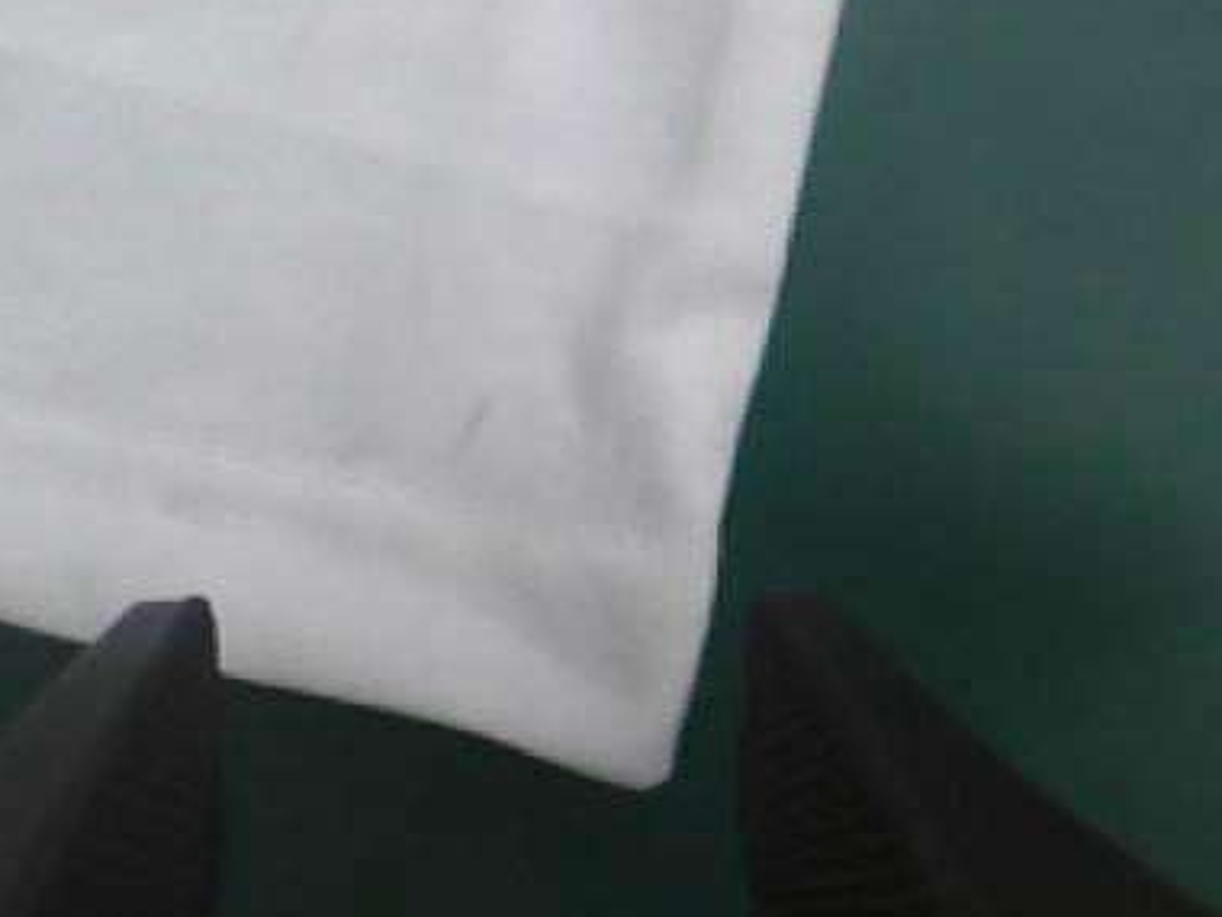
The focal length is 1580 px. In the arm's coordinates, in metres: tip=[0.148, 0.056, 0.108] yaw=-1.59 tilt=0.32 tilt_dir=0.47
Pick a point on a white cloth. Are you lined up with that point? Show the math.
White cloth: pixel (104, 104)
Where the gripper would land: (516, 605)
Gap right in the picture: about -0.043 m
Gap up in the picture: about 0.047 m
Picture right, in the arm's axes = (cos(yaw), sin(yaw)) = (cos(-1.59), sin(-1.59)) = (-0.019, -1.000)
Picture up, in the arm's axes = (-sin(yaw), cos(yaw)) = (1.000, -0.019)
Move = gap right * picture right + gap up * picture up = -0.043 * (-0.019, -1.000) + 0.047 * (1.000, -0.019) = (0.048, 0.042) m
New position = tip + move = (0.148, 0.056) + (0.048, 0.042) = (0.196, 0.098) m
Length of the move = sqrt(0.048^2 + 0.042^2) = 0.064 m
Lined up (within 0.02 m)? 0.064 >= 0.02, so no
